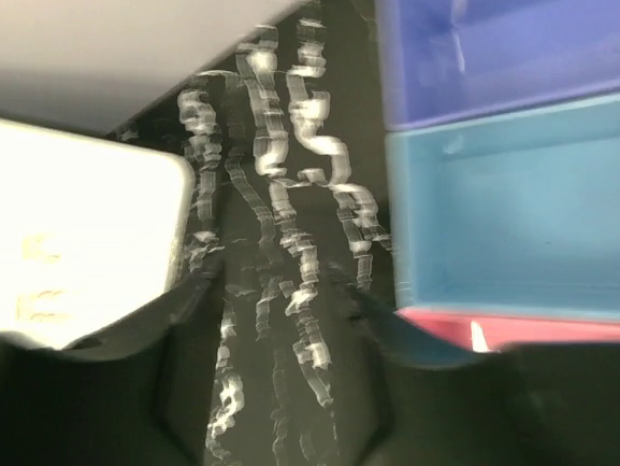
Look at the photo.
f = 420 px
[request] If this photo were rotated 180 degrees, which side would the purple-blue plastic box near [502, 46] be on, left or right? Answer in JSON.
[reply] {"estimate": "left"}
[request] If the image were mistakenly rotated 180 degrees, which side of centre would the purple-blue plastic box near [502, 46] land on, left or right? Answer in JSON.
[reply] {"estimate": "left"}
